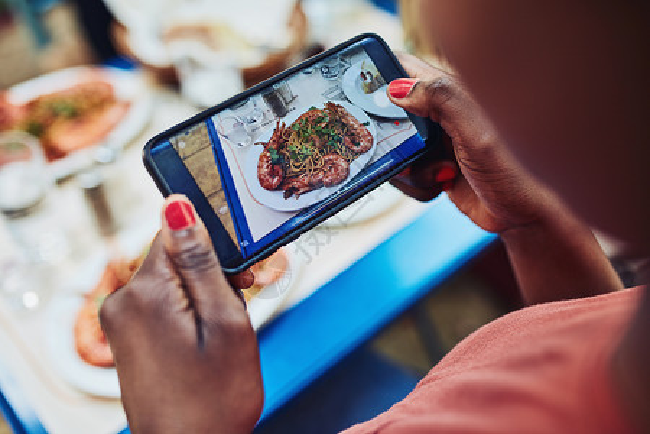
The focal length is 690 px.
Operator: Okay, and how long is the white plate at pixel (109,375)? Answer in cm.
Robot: about 27.0 cm
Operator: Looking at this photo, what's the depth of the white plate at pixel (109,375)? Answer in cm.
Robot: about 71.7 cm
